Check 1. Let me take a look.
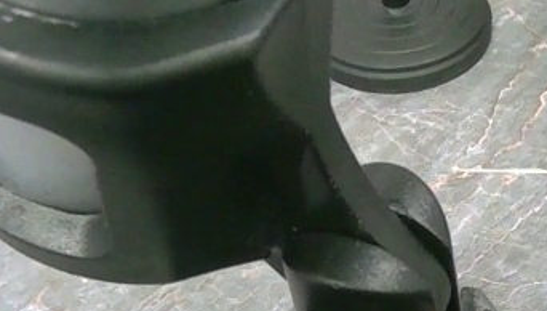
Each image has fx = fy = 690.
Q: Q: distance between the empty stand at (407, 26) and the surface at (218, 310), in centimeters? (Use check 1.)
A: 19
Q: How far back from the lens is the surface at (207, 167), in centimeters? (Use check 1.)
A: 7
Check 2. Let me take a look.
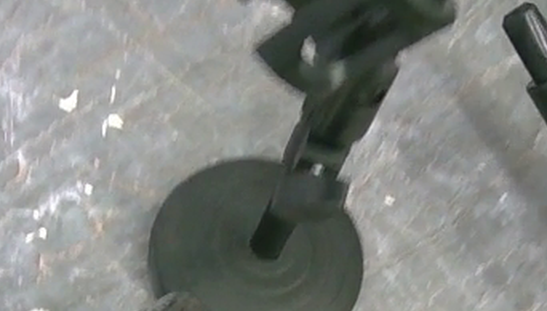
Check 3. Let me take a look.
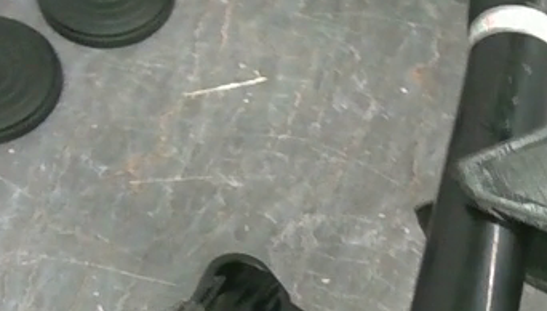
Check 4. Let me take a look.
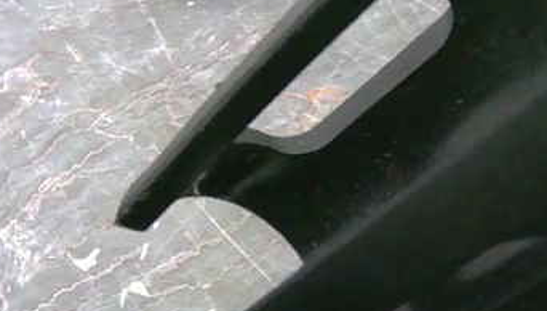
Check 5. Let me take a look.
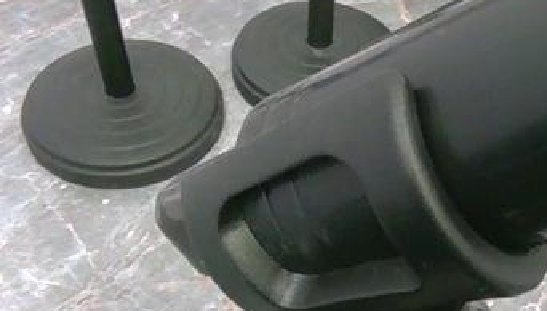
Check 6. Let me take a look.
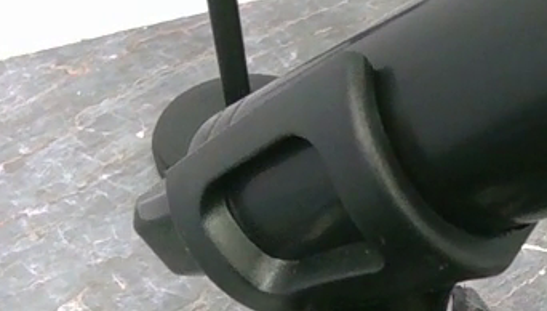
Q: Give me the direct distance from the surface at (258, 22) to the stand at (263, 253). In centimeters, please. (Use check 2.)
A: 16
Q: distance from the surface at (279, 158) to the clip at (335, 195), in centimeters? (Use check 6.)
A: 1
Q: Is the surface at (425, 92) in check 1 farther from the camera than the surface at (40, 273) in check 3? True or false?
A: false
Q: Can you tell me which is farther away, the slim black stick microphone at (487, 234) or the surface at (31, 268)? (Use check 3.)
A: surface at (31, 268)
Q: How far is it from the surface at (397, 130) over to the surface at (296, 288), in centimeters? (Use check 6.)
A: 3
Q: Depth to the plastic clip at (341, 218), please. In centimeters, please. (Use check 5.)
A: 9
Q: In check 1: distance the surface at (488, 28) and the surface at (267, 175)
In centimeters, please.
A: 36
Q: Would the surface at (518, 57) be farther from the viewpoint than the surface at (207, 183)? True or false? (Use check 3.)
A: false
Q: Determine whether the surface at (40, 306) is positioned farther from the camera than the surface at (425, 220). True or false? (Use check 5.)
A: true
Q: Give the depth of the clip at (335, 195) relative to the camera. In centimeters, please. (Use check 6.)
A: 9
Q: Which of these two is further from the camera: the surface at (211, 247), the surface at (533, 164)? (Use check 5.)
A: surface at (211, 247)
